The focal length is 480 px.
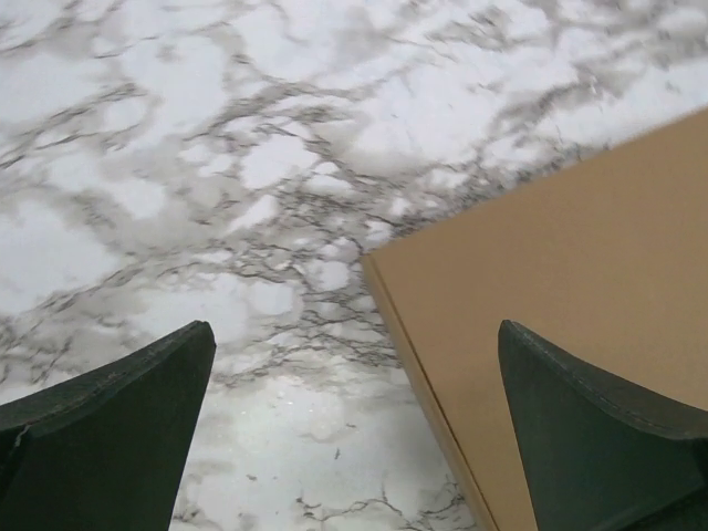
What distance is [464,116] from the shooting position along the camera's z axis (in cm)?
36.0

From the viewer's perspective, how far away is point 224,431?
12.26 inches

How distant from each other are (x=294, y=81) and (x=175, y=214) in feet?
0.448

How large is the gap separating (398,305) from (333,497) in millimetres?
133

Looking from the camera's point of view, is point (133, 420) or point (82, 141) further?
point (82, 141)

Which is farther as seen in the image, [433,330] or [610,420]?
[433,330]

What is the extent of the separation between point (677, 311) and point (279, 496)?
0.847 feet

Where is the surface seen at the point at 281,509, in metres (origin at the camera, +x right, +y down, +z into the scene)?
(-0.045, 0.152, 0.298)

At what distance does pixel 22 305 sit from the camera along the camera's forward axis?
34.1 centimetres

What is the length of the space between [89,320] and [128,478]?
0.894 ft

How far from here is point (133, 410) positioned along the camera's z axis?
3.98 inches

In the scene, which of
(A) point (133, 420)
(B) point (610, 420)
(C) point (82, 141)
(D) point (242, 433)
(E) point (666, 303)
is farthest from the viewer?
(C) point (82, 141)

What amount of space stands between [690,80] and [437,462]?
34.6 centimetres

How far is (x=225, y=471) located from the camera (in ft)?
1.001

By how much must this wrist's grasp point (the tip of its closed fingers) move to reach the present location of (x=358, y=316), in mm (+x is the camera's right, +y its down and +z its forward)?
(4, 14, 177)

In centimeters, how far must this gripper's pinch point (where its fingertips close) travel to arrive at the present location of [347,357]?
17.5

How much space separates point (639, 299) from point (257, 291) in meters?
0.238

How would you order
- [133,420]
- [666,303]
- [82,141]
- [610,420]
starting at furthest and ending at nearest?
[82,141]
[666,303]
[133,420]
[610,420]

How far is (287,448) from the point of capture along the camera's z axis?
1.006 ft

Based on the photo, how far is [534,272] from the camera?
263mm

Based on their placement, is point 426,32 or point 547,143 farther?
point 426,32

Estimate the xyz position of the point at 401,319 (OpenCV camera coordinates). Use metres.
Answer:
(0.026, 0.029, 0.261)

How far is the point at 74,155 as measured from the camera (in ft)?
1.212

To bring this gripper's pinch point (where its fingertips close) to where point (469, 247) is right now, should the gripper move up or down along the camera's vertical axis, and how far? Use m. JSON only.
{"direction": "up", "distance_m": 0.031}

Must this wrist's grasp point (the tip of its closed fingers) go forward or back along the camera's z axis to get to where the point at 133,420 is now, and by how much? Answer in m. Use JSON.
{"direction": "back", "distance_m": 0.048}

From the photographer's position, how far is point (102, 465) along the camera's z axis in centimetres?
9.0

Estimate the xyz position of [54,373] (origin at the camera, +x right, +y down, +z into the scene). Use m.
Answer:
(-0.200, 0.072, 0.327)
